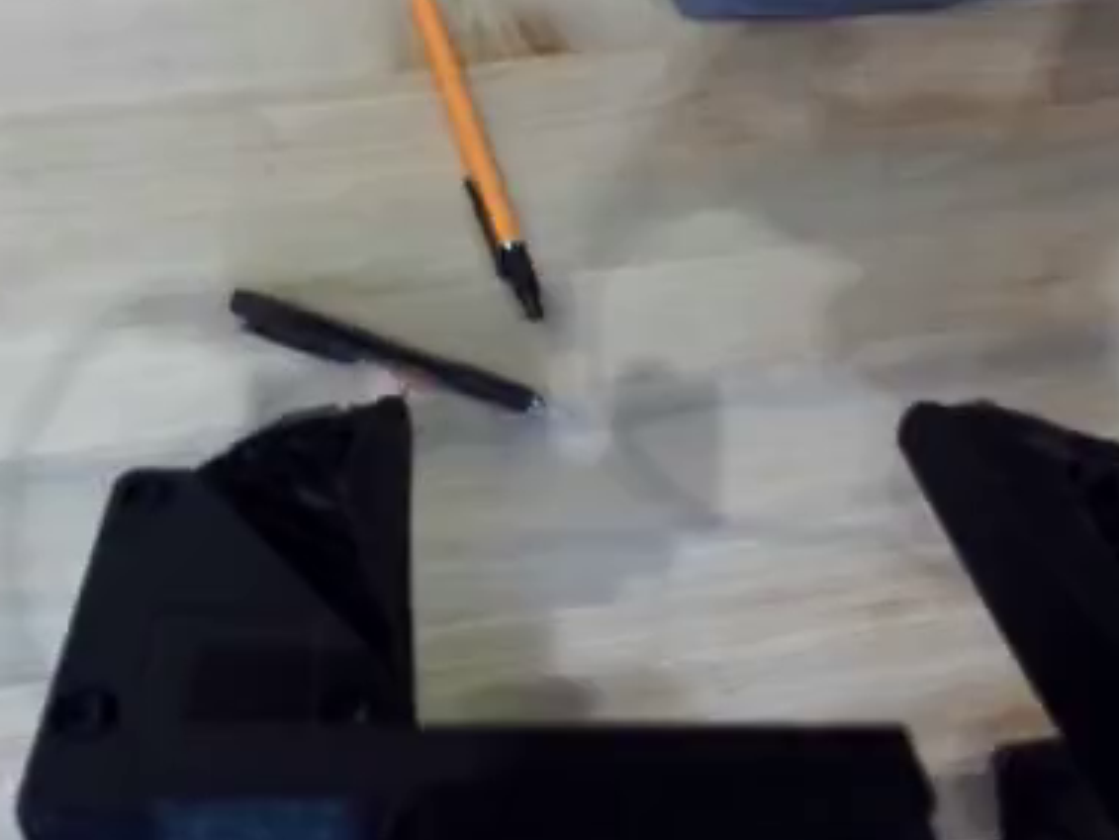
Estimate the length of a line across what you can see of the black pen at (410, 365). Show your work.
True size ≈ 13.4 cm
Endpoints: (228, 305), (541, 409)
Size in pixels = √((541 − 228)² + (409 − 305)²) = 330 px
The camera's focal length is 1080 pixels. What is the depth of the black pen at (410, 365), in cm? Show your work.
Distance = focal length × true size / size in pixels = 1080 × 13.4 / 330 = 43.9 cm
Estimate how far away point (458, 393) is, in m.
0.443
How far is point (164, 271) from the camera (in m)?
0.437
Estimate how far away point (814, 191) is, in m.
0.459
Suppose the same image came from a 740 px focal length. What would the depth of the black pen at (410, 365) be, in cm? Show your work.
Distance = focal length × true size / size in pixels = 740 × 13.4 / 330 = 30.0 cm
